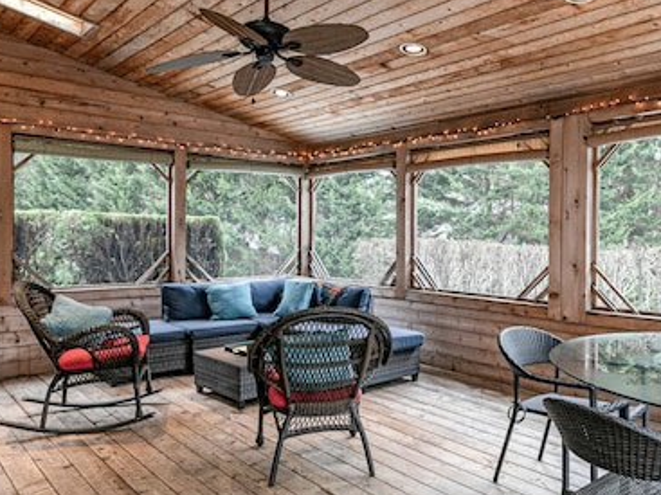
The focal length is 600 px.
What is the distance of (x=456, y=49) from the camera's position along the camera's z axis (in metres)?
4.51

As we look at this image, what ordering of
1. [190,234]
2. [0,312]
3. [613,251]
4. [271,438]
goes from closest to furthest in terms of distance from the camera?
[271,438] → [613,251] → [0,312] → [190,234]

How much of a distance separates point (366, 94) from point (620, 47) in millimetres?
2363

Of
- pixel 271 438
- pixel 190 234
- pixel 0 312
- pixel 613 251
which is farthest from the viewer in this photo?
pixel 190 234

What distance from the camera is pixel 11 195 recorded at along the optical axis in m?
5.91

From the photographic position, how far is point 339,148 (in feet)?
24.1

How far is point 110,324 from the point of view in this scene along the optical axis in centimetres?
438

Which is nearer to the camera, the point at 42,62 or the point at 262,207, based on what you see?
the point at 42,62

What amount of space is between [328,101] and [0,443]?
4.05 meters

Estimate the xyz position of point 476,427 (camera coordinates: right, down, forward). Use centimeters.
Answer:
(105, 130, 416)

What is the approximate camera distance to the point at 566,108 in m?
4.96

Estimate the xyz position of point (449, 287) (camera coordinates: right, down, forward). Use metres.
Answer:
(1.28, 0.43, 6.36)

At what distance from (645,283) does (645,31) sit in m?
1.99

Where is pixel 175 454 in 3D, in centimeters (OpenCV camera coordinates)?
(-96, 130, 372)

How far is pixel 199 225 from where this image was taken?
292 inches

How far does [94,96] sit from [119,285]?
6.32 feet

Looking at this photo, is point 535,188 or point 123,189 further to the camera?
point 123,189

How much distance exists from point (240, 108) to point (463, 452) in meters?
4.64

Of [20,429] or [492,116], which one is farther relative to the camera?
[492,116]

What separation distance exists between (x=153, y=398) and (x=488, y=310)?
3089 millimetres

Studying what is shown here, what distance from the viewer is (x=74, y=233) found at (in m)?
6.79

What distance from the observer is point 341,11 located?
420 centimetres

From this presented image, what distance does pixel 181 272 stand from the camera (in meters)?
6.87
